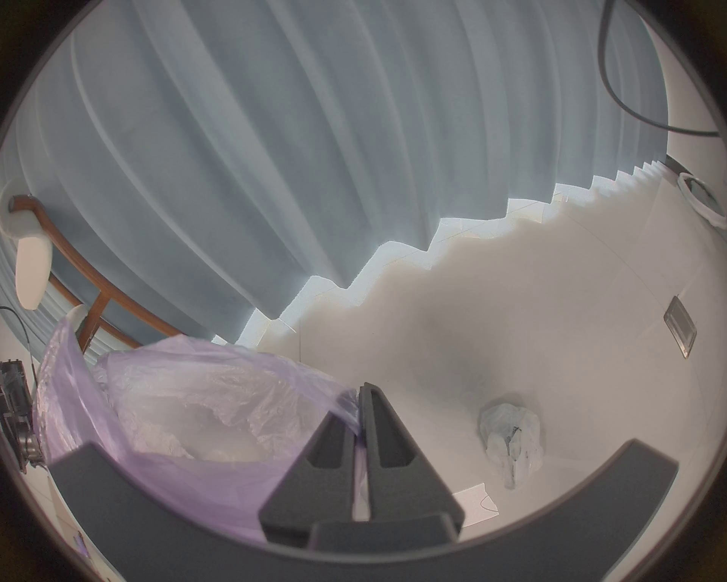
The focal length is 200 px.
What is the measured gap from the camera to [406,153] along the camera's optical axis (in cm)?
28.1

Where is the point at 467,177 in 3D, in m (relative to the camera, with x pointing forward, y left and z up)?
(0.362, -0.229, 0.248)

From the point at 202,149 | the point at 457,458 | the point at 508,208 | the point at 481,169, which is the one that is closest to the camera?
the point at 457,458

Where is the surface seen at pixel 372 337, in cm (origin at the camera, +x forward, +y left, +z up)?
(39.4, -2.1, -9.3)

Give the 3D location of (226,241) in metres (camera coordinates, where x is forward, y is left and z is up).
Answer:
(0.342, 0.272, 0.100)

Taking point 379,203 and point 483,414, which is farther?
point 379,203

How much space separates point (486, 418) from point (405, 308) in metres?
0.25

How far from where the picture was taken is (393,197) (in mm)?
381

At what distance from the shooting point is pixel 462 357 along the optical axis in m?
0.30

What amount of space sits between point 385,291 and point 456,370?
0.23 m

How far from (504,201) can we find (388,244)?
30.3 centimetres

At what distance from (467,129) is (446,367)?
0.44 m

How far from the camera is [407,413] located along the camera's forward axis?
279mm

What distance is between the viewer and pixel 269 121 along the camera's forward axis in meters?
0.22

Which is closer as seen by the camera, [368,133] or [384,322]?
[368,133]

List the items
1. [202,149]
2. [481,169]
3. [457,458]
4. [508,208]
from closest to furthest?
[457,458] → [202,149] → [481,169] → [508,208]

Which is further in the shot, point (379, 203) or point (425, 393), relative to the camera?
point (379, 203)

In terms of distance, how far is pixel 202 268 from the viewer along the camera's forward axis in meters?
0.41

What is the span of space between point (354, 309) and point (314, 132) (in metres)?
0.37

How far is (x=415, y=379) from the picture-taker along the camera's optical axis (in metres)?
0.31

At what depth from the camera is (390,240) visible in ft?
1.61

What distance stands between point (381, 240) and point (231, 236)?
346 mm

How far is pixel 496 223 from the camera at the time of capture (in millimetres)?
441
